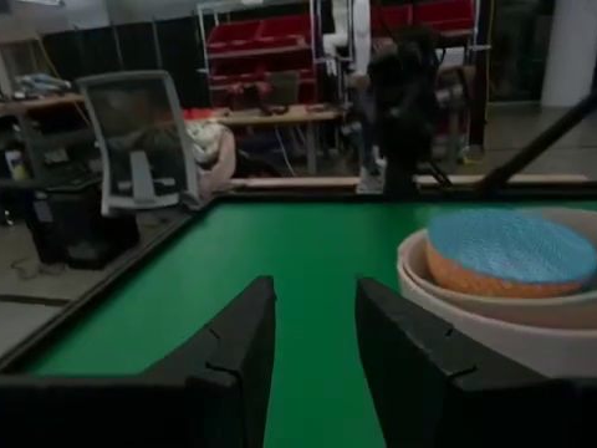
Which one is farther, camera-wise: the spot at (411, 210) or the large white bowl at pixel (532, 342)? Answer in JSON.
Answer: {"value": "spot at (411, 210)"}
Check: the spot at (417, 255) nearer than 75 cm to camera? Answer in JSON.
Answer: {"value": true}
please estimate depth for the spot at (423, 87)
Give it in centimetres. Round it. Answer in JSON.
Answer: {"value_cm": 53}
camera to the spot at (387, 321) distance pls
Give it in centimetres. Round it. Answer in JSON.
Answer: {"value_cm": 8}
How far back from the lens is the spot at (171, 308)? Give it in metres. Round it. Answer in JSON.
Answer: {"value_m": 0.48}
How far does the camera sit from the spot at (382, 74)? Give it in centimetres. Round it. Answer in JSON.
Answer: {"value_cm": 54}
